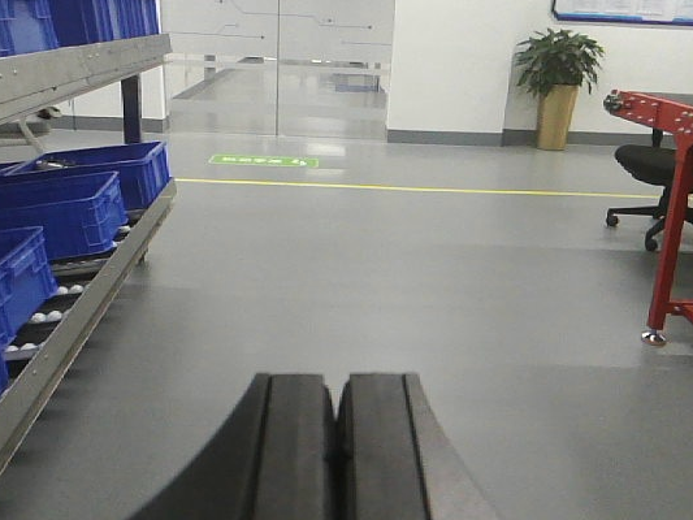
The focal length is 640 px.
So how far away from us is the spot at (x=584, y=407) in this picture?
Answer:
~5.9 feet
Is it the case that the spot at (x=496, y=358) is closer to the camera than the spot at (x=21, y=494)? Yes or no?
Answer:
No
In three-dimensional space, how far apart are the spot at (x=60, y=92) and the spot at (x=209, y=280)?
Answer:
~4.0 feet
Depth reading at the spot at (x=558, y=330)?
Answer:
~7.2 feet
How far is the spot at (x=483, y=260) from me, looking through this camera?
Answer:
~9.1 feet
Tell me the distance between the camera and the spot at (x=209, y=280).
Answer:
~8.0 feet
